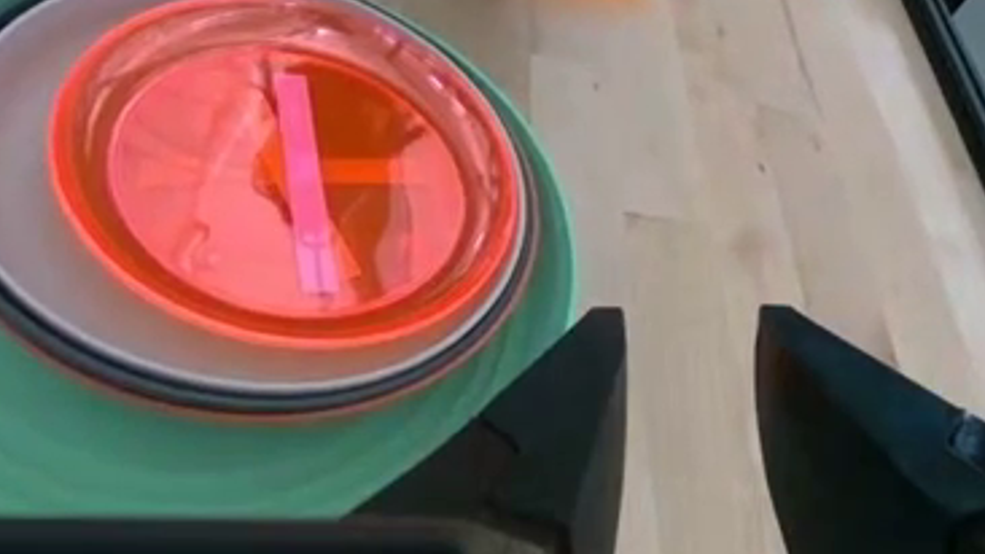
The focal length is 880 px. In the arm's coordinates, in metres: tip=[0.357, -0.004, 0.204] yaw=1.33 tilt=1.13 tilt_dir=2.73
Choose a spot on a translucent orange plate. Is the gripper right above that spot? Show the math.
Translucent orange plate: at (292, 176)
Spot straight below the gripper: below the picture
Error right in the picture ~ -0.068 m
Error up in the picture ~ 0.151 m
Picture right, in the arm's axes = (cos(yaw), sin(yaw)) = (cos(1.33), sin(1.33)) = (0.238, 0.971)
Picture up, in the arm's axes = (-sin(yaw), cos(yaw)) = (-0.971, 0.238)
Move = error right * picture right + error up * picture up = -0.068 * (0.238, 0.971) + 0.151 * (-0.971, 0.238) = (-0.163, -0.030) m
Target = tip + move = (0.357, -0.004) + (-0.163, -0.030) = (0.194, -0.034) m
Length of the move = sqrt((-0.163)**2 + (-0.030)**2) = 0.166 m
Lined up (within 0.02 m)? 0.166 >= 0.02, so no
